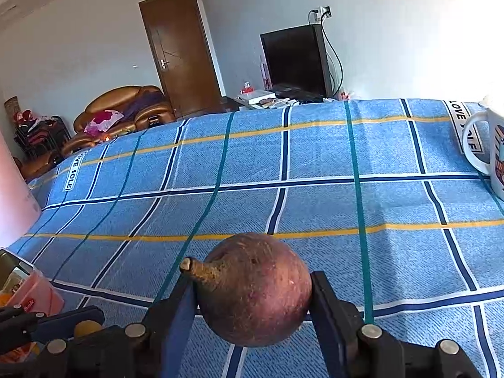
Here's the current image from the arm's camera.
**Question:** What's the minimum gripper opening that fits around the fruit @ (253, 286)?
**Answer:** The true width of the fruit @ (253, 286) is 4 centimetres.

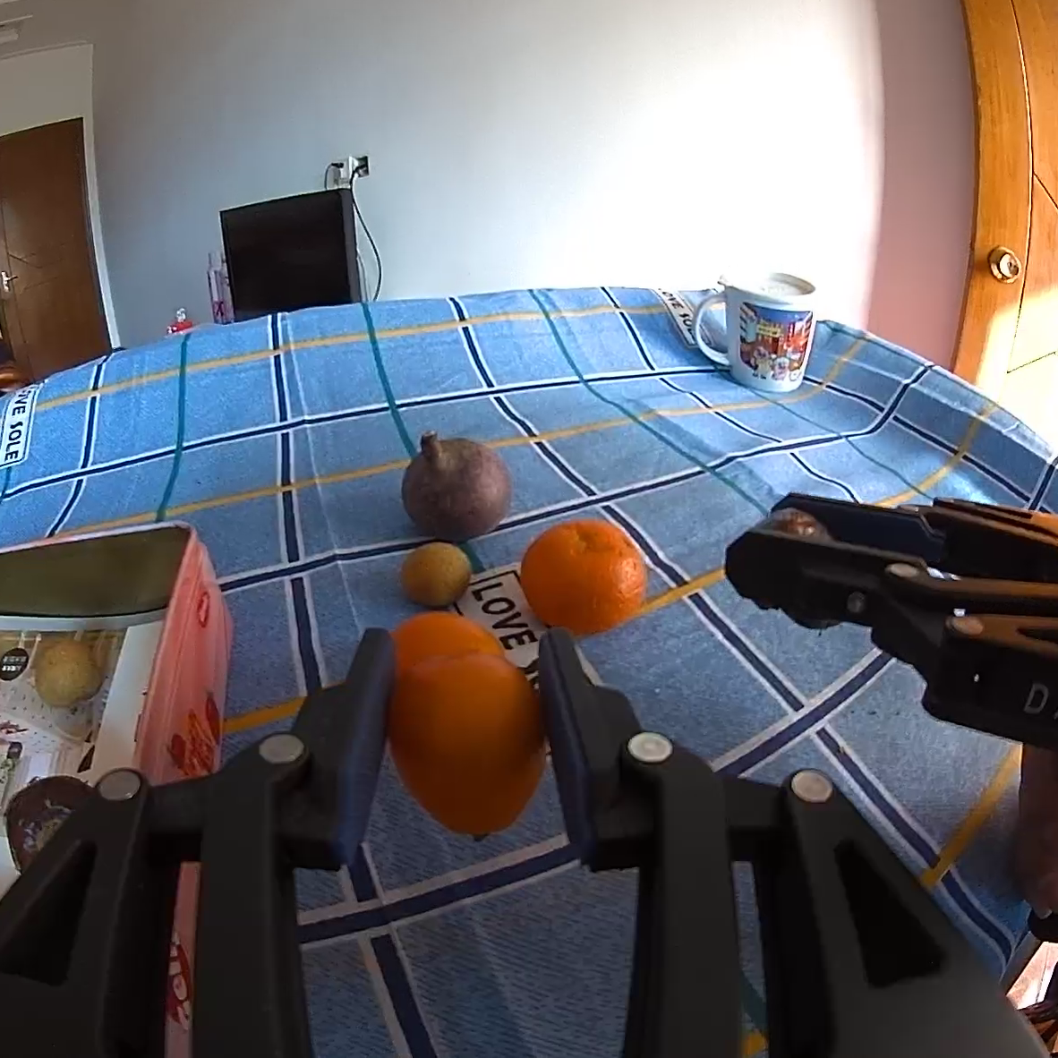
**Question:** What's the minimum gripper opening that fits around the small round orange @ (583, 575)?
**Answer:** The true width of the small round orange @ (583, 575) is 5 centimetres.

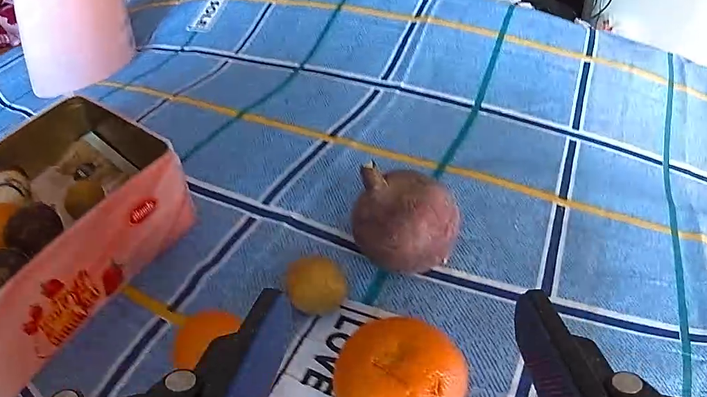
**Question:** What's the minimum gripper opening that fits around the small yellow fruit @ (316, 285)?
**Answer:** The true width of the small yellow fruit @ (316, 285) is 3 centimetres.

